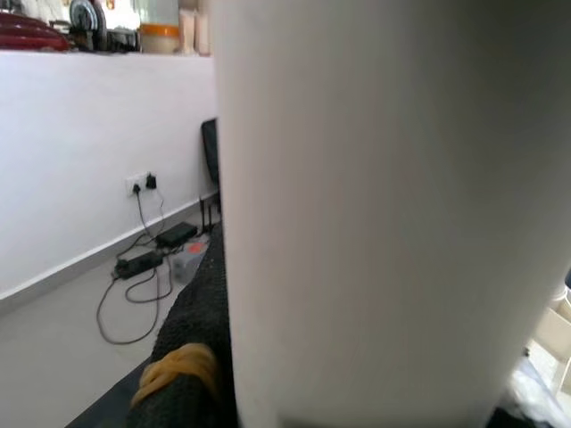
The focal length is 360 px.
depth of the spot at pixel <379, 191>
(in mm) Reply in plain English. The spot at pixel <379, 191> sits about 62 mm away.
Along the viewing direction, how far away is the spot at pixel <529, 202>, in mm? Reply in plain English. Its depth is about 61 mm.
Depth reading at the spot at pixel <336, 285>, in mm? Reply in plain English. It's roughly 69 mm from the lens.
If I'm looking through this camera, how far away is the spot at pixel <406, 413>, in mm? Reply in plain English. Roughly 76 mm.
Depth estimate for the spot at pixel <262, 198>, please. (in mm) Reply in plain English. About 68 mm from the camera.
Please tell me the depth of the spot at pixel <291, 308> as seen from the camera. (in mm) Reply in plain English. Close to 69 mm.
